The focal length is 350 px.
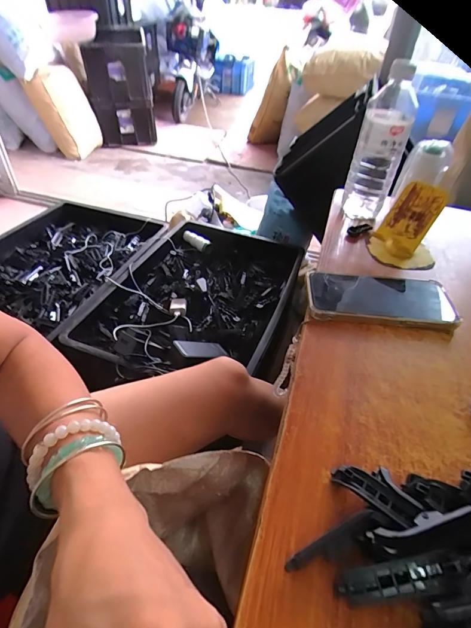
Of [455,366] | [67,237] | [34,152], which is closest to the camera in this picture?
[455,366]

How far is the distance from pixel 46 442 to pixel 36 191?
2.00 metres

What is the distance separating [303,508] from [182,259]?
0.90 metres

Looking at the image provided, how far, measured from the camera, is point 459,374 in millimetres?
351

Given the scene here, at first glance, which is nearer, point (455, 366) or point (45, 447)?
point (45, 447)

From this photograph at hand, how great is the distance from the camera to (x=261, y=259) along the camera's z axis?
104.4 centimetres

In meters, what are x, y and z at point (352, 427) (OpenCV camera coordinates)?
(0.101, 0.098, 0.299)

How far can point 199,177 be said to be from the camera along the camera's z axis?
230.6 centimetres

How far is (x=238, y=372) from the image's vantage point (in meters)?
0.45

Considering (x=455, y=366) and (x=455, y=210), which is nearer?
(x=455, y=366)

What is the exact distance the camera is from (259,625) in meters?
0.20

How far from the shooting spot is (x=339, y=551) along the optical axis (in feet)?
0.74

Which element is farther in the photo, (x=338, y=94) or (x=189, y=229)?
(x=338, y=94)

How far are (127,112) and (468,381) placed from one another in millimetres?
2743

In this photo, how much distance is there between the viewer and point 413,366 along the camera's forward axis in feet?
1.16

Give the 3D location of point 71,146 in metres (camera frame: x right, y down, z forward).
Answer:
(-1.087, -1.111, 2.300)

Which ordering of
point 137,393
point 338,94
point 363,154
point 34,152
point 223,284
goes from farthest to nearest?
point 34,152 → point 338,94 → point 223,284 → point 363,154 → point 137,393

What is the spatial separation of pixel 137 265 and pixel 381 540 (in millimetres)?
906

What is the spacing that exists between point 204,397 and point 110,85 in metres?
2.65

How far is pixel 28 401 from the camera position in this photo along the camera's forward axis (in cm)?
24.6

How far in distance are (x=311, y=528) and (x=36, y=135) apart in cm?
284.6

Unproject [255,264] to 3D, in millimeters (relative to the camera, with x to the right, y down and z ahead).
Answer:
(61, -151, 1050)

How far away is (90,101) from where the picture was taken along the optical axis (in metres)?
2.39
